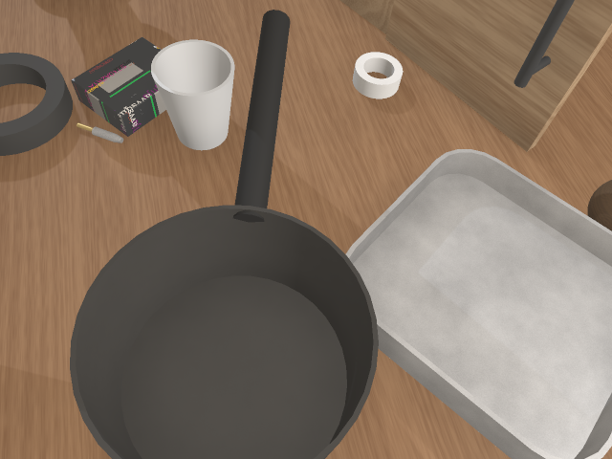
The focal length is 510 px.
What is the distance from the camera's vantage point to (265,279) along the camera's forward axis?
0.407 meters

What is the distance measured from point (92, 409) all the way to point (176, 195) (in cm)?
21.5

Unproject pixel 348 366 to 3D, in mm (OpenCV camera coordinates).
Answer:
(30, 98, 365)

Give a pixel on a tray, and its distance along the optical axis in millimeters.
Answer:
(514, 307), 410 millimeters

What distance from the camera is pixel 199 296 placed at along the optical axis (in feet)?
1.298

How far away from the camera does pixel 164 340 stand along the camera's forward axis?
376 millimetres

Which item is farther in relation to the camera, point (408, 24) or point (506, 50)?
point (408, 24)

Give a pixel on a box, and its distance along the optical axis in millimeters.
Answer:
[122, 88], 475 millimeters

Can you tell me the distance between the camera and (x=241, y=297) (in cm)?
39.8

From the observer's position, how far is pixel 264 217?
33.7 centimetres

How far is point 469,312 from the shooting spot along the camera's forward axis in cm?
40.5

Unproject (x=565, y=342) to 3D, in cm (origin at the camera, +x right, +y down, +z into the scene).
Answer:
(20.3, 8.8, 39.7)

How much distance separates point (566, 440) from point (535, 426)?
0.023 meters

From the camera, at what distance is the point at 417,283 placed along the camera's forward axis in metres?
0.416

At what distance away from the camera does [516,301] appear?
1.355 ft

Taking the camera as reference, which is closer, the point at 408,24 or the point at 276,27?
the point at 276,27

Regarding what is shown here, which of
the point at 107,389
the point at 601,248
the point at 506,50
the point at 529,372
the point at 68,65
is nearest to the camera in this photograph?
the point at 107,389

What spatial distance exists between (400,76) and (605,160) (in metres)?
0.221

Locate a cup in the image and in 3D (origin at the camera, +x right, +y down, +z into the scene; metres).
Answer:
(192, 76), at (-0.103, -0.139, 0.465)
